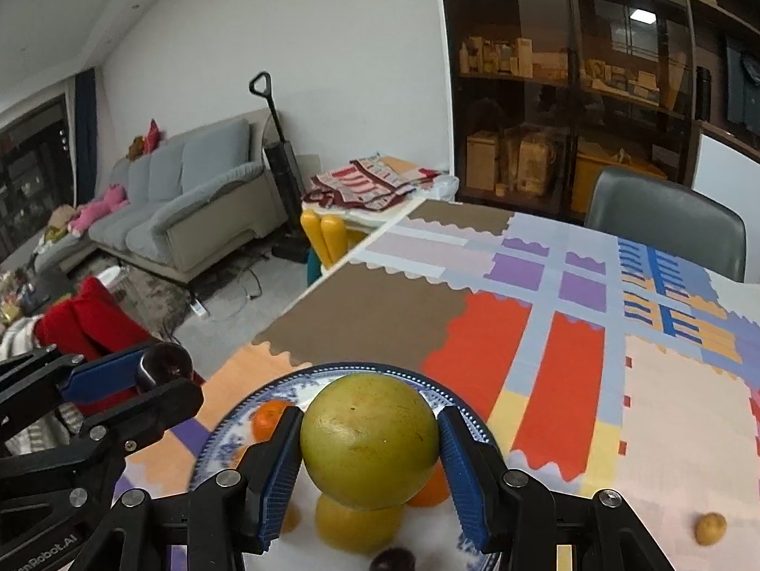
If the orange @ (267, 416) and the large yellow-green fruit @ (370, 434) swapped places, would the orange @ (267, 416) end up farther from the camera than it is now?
no

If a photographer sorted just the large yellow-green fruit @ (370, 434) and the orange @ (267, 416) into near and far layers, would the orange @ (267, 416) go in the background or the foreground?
the background

